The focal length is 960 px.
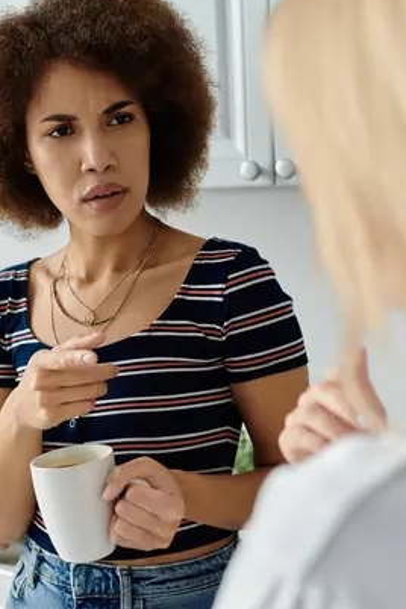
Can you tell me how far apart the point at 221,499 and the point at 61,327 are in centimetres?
25

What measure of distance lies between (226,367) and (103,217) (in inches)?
7.4

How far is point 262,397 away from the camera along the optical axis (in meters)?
0.91

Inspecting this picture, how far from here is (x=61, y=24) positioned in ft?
3.13

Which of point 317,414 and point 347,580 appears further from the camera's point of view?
point 317,414

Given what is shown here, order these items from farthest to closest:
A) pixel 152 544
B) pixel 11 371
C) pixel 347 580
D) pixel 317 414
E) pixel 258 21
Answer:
1. pixel 258 21
2. pixel 11 371
3. pixel 152 544
4. pixel 317 414
5. pixel 347 580

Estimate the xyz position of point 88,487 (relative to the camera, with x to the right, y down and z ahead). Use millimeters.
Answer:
(-92, 146, 769)

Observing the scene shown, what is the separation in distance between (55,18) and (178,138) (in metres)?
0.18

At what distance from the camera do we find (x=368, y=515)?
1.16 feet

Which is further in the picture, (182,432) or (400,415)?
(400,415)

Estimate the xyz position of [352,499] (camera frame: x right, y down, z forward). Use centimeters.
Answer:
(5, 7, 36)

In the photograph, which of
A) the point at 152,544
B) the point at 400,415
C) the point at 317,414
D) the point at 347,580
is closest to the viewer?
the point at 347,580

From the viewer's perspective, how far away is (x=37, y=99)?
0.96 meters

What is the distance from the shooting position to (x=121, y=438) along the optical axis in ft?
3.03

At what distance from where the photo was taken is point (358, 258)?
397 millimetres

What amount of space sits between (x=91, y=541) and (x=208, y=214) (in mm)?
996

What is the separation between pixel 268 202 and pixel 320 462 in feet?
4.26

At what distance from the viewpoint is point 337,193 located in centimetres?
40

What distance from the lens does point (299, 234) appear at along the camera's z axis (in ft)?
5.39

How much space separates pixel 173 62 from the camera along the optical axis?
1.00 meters

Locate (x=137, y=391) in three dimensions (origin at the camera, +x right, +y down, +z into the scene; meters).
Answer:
(-0.06, 0.08, 0.92)

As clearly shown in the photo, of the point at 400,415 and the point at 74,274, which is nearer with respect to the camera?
the point at 74,274

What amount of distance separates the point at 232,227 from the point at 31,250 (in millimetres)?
431
